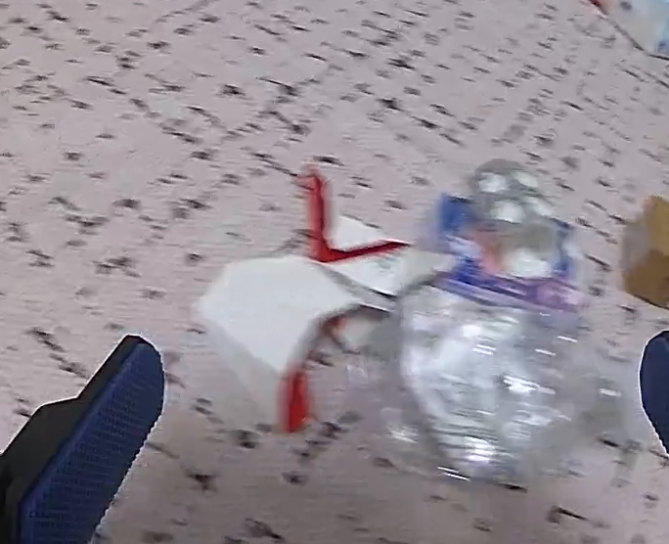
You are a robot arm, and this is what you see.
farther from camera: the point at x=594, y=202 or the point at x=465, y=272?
the point at x=594, y=202
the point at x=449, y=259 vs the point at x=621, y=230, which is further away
the point at x=621, y=230
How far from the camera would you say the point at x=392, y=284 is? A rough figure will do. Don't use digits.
twenty-four centimetres
